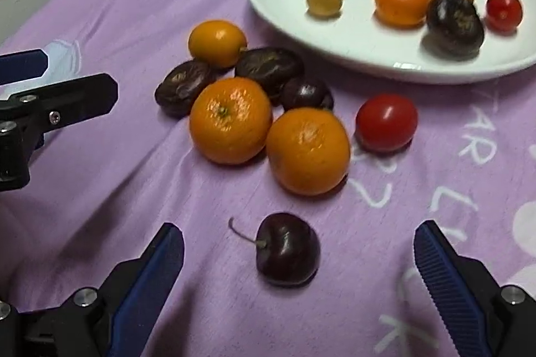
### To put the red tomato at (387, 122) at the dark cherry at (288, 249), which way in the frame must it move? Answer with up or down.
Down

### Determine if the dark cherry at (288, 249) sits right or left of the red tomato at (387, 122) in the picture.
Left

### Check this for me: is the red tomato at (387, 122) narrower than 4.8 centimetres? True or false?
True

